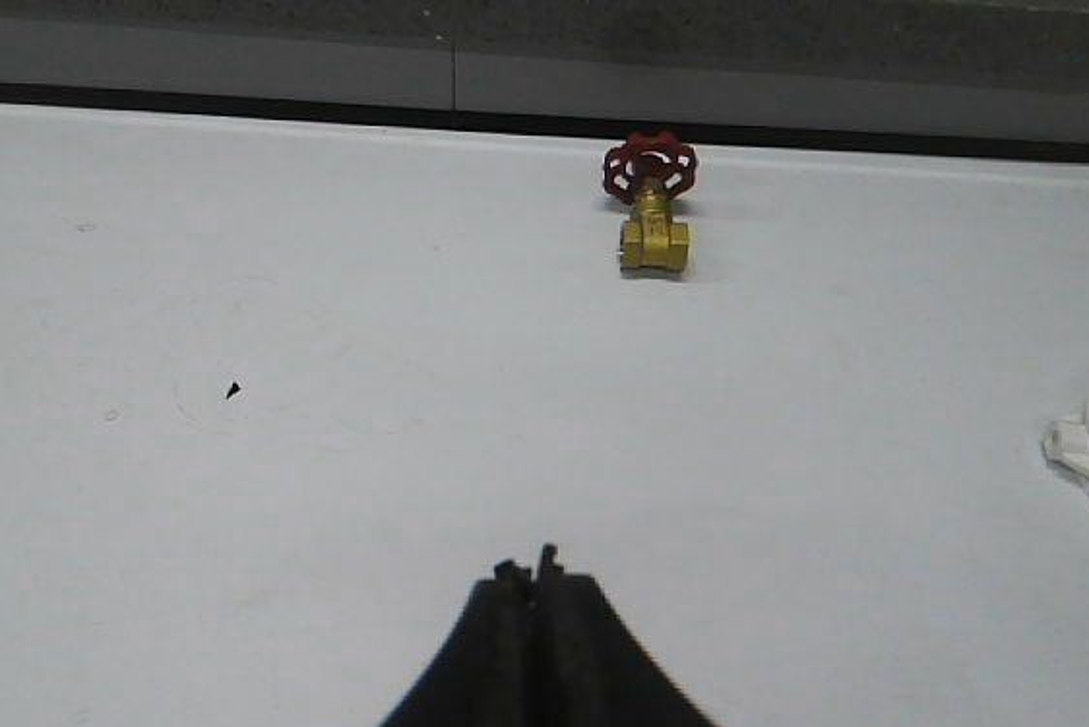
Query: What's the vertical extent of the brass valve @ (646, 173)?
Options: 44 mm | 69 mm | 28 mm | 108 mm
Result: 44 mm
